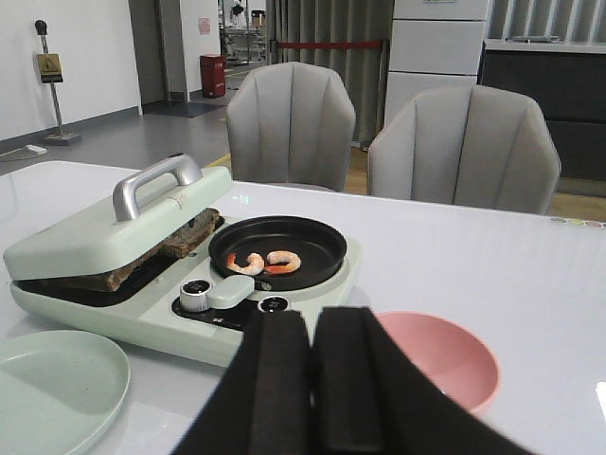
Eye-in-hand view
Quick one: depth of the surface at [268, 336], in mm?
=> 98 millimetres
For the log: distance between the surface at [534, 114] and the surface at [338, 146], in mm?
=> 706 millimetres
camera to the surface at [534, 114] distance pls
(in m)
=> 1.196 metres
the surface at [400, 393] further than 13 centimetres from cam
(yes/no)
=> no
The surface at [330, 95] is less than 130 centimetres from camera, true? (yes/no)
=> no
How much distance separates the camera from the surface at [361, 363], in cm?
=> 9.0 centimetres
